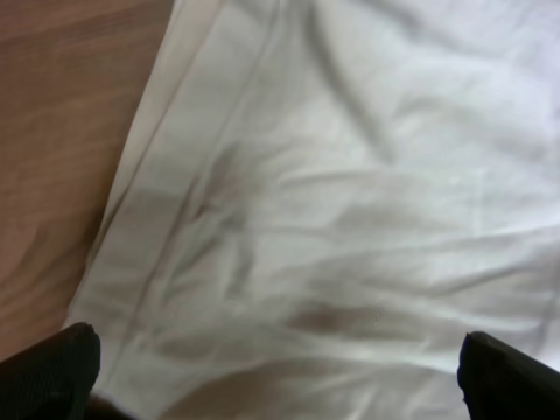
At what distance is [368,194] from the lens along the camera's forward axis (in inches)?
7.89

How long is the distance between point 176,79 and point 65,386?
5.81 inches

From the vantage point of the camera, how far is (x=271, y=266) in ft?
0.671

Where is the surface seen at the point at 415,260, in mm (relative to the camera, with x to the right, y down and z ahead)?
(74, 28, 207)

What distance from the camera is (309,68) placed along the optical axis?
0.621ft

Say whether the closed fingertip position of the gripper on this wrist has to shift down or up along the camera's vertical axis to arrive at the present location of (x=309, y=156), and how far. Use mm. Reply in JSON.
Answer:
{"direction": "up", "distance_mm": 61}

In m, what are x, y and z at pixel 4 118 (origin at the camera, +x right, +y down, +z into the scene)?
(-0.137, -0.045, 0.187)

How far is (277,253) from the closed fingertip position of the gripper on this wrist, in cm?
10.9

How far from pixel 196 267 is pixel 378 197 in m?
0.104

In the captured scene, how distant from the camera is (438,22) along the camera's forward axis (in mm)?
188

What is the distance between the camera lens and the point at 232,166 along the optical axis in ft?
0.640

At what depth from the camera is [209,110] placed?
0.190 metres

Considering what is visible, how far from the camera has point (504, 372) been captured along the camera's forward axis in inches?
3.04

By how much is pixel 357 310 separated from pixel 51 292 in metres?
0.166

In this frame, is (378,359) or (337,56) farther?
(378,359)

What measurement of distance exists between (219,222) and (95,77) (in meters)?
0.094

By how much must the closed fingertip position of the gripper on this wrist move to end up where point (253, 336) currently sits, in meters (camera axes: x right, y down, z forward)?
(-0.014, 0.036, 0.115)

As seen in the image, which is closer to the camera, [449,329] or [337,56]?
[337,56]

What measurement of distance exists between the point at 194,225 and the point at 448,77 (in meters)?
0.152

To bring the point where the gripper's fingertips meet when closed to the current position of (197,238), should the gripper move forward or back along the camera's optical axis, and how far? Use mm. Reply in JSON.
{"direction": "forward", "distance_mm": 105}

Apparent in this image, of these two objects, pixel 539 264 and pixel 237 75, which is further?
pixel 539 264

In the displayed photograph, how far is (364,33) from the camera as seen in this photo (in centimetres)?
18.8

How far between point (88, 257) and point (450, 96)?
0.207 meters

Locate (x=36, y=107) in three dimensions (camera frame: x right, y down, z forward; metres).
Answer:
(-0.121, -0.051, 0.187)

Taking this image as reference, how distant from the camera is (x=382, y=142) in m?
0.197
